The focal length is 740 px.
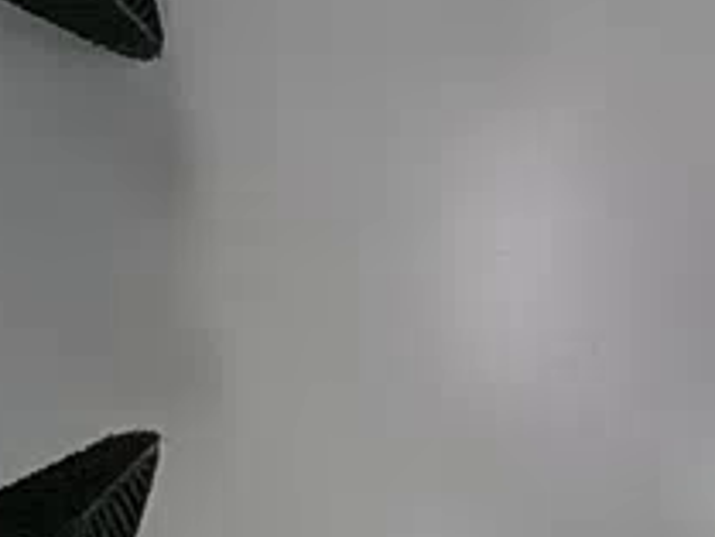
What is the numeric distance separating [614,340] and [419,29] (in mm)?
188

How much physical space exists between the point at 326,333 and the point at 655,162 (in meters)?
0.146

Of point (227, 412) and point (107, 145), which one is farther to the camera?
point (227, 412)

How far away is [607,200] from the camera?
0.283 meters

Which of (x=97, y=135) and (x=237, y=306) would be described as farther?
(x=237, y=306)

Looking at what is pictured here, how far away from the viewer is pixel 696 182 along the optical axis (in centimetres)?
30.0

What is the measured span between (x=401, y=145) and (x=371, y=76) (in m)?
0.026

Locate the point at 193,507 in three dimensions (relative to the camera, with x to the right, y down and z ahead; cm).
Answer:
(-5.7, 8.5, 27.5)

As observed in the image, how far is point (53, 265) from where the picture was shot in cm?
20.6

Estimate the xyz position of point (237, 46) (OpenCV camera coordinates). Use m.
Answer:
(-0.030, -0.058, 0.195)

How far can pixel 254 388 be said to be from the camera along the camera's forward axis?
0.846 ft

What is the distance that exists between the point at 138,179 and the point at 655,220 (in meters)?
0.208

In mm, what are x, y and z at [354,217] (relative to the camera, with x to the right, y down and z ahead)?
(0, -16, 238)

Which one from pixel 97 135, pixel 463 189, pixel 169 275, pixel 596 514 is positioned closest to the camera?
pixel 97 135

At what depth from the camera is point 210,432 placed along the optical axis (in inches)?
10.21

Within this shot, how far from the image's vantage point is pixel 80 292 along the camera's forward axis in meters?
0.214

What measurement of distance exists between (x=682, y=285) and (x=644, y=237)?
0.049 meters

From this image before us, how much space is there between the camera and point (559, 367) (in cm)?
32.5

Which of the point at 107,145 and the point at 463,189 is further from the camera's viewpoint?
the point at 463,189

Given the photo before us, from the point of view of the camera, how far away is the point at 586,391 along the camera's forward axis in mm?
345

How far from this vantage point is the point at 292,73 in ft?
0.670

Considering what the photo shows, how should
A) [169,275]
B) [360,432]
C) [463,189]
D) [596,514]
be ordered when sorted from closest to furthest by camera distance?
[169,275] → [463,189] → [360,432] → [596,514]

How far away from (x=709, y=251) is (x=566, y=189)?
0.354 ft
